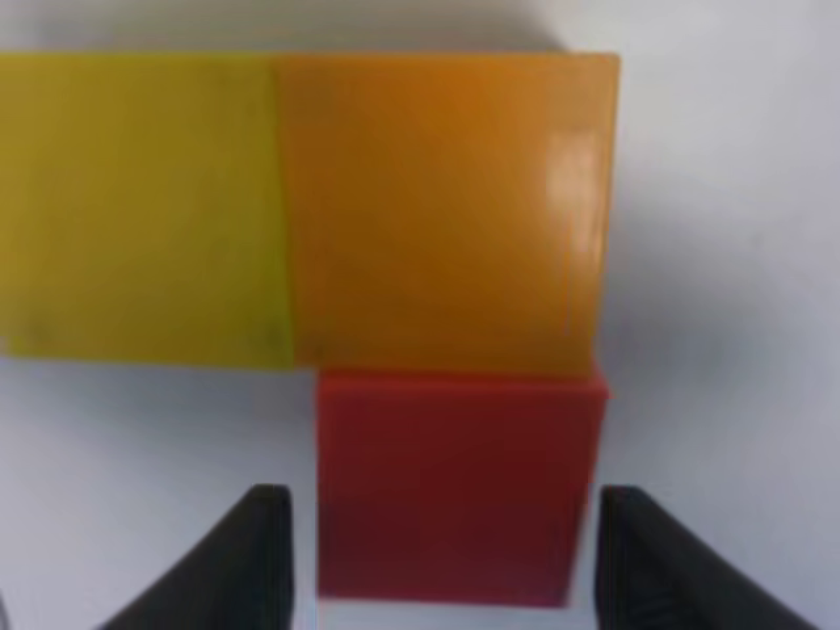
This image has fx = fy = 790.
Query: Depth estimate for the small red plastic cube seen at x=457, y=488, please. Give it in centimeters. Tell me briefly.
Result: It's about 12.0 cm away.
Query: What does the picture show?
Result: A yellow, an orange and a red block sit together on a pale surface, with the red one between two dark gripper fingers.
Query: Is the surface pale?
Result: Yes, the surface is a pale whitish grey.
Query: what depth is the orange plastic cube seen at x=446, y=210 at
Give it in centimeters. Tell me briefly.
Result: Approximately 10.8 cm.
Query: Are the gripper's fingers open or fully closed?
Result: The gripper's fingers are open, with a gap between them.
